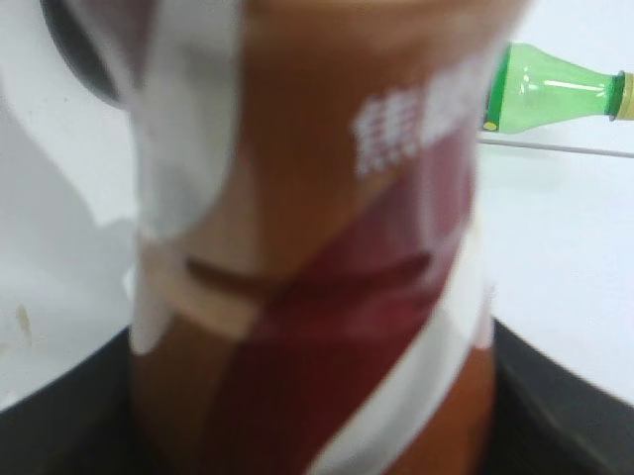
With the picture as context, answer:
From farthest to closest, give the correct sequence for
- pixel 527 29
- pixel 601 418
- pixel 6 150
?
pixel 527 29, pixel 6 150, pixel 601 418

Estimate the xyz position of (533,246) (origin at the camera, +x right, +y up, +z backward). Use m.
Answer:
(0.142, -0.018, -0.323)

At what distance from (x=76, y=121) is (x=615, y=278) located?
1.007 ft

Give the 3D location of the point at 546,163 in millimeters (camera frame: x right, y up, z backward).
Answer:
(159, 39, -342)

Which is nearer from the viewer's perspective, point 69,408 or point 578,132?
point 69,408

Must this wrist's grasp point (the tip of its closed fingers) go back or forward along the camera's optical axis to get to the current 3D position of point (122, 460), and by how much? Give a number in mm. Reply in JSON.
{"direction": "back", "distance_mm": 53}

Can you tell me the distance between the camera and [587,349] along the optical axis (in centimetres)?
29.1

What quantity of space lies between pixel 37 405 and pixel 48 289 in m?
0.111

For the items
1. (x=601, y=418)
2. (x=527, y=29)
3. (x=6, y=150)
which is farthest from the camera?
(x=527, y=29)

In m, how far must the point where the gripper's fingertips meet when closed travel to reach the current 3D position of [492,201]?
0.253

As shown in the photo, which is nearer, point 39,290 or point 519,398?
point 519,398

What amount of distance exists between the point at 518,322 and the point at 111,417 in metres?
0.287

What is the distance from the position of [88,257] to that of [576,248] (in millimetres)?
285

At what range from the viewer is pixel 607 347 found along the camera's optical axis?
289 mm

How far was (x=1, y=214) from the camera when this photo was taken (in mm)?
148

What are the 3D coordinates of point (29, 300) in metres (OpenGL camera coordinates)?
(-0.096, -0.027, -0.163)

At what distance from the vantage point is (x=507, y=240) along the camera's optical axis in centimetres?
32.8

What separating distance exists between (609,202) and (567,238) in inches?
1.48

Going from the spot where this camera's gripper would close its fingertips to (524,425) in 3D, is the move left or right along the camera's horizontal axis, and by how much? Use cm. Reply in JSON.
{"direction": "right", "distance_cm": 2.9}

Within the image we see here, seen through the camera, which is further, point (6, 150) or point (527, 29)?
point (527, 29)

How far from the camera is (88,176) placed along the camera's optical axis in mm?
180

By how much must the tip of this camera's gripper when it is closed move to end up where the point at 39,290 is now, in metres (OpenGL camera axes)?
(-0.094, 0.001, -0.045)

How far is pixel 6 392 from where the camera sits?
15.9 centimetres

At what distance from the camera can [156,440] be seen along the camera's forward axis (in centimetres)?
8.2

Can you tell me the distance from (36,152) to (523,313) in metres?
0.279

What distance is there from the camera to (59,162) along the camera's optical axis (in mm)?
168

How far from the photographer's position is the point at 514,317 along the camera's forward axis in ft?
1.014
